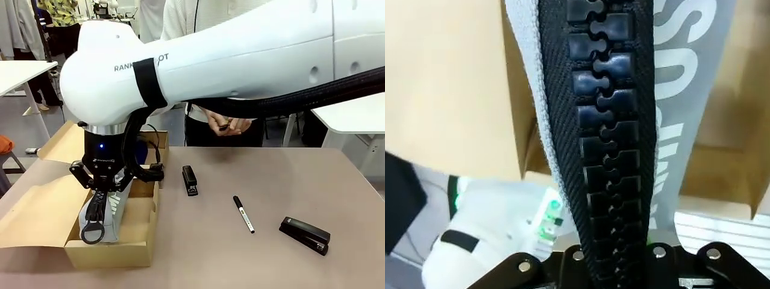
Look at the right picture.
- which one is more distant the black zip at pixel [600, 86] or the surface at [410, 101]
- the surface at [410, 101]
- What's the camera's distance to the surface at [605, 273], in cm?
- 9.1 centimetres
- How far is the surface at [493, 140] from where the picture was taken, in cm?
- 24.2 centimetres
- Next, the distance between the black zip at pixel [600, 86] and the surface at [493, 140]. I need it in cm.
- 18.9 centimetres
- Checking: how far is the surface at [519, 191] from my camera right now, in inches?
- 20.5 inches
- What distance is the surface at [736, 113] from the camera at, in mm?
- 268 millimetres
